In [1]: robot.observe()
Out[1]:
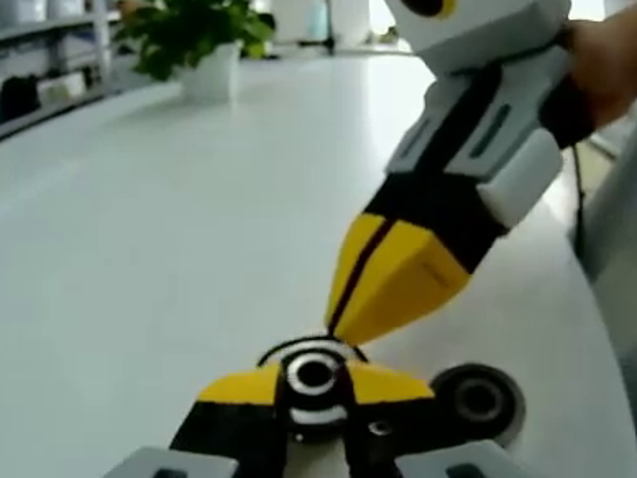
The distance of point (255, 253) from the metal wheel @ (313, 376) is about 11.5 centimetres.
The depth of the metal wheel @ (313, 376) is 12.7 centimetres.
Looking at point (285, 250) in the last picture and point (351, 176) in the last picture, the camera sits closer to point (285, 250) in the last picture.
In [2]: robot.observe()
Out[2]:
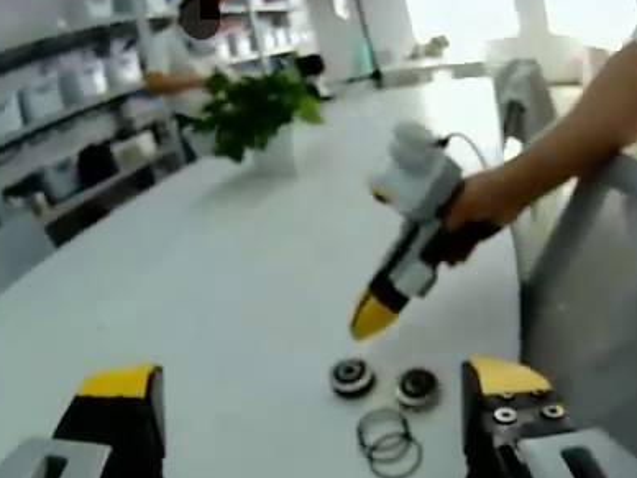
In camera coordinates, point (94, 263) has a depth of 72.6 centimetres.
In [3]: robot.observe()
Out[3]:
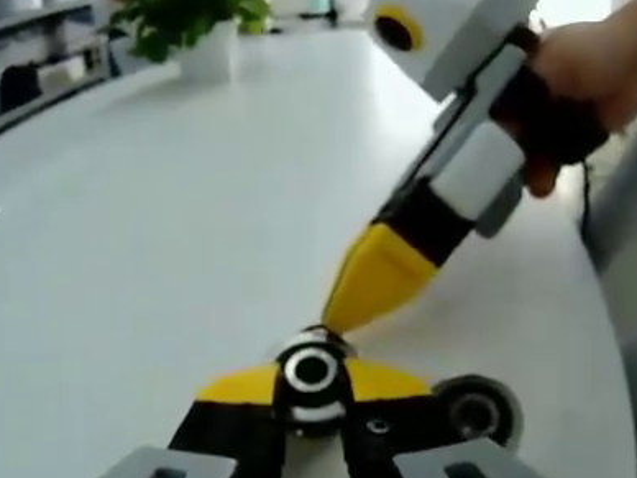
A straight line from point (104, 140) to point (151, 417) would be 44.5 centimetres long.
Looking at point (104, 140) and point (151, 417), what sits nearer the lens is point (151, 417).
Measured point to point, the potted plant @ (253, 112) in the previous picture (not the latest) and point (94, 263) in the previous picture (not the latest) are 55.5 centimetres apart.
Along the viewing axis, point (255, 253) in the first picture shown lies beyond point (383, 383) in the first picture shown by 13.1 centimetres.
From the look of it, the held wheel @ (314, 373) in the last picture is 12.6 centimetres from the camera.
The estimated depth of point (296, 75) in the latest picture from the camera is 64.6 centimetres.
